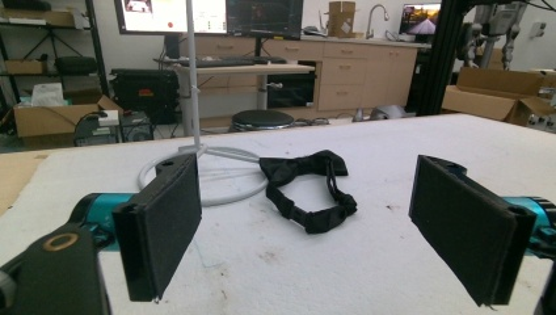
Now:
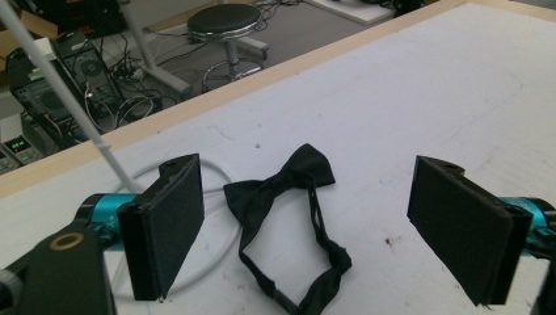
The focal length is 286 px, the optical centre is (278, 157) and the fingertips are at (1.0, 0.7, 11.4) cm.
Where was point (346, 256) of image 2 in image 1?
[352, 200]
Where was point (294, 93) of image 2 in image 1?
[320, 134]
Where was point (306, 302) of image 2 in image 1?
[317, 212]
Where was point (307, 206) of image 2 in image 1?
[324, 180]
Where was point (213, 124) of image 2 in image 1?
[253, 139]
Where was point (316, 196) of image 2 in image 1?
[332, 173]
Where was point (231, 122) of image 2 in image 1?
[268, 140]
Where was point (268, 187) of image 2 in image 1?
[294, 161]
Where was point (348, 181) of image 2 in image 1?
[358, 176]
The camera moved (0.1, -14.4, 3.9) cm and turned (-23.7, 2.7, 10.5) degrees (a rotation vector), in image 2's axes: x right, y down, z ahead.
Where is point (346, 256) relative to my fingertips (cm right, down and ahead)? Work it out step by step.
Match in image 1: (352, 200)
Lens distortion: small
With the camera's turn undone = (352, 200) rotated by (23.7, -2.7, -10.5) degrees = (336, 67)
Parallax in y = 67 - 256 = -189 px
Pixels from centre = 67 - 157 = -90 px
Depth = (focal length * move down - pixels from centre * move ahead) / parallax = (286 * (-14.4) - (-90) * 3.9) / (-189) = (-4118.4 - (-351)) / (-189) = -3767.4 / (-189) = 19.9 cm
Right of the camera = (x - centre x) * depth / focal length = (346 - 278) * 19.9 / 286 = 4.7 cm
Down from the camera = (y - centre y) * depth / focal length = (256 - 157) * 19.9 / 286 = 6.9 cm
From the fingertips = (right, down, depth) - fingertips = (4.7, 6.9, 19.9) - (1.0, 0.7, 11.4) = (3.7, 6.2, 8.5) cm
Between the fingers? no
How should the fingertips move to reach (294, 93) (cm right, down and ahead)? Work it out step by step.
Match in image 1: (320, 134)
Lens distortion: small
With the camera's turn undone = (320, 134) rotated by (23.7, -2.7, -10.5) degrees = (294, -3)
Parallax in y = -3 - 93 = -96 px
Pixels from centre = -3 - 157 = -160 px
Depth = (focal length * move down - pixels from centre * move ahead) / parallax = (286 * (-14.4) - (-160) * 3.9) / (-96) = (-4118.4 - (-624)) / (-96) = -3494.4 / (-96) = 36.4 cm
Right of the camera = (x - centre x) * depth / focal length = (294 - 278) * 36.4 / 286 = 2.0 cm
Down from the camera = (y - centre y) * depth / focal length = (93 - 157) * 36.4 / 286 = -8.1 cm
From the fingertips = (right, down, depth) - fingertips = (2.0, -8.1, 36.4) - (1.0, 0.7, 11.4) = (1.0, -8.8, 25.0) cm
Between the fingers? no
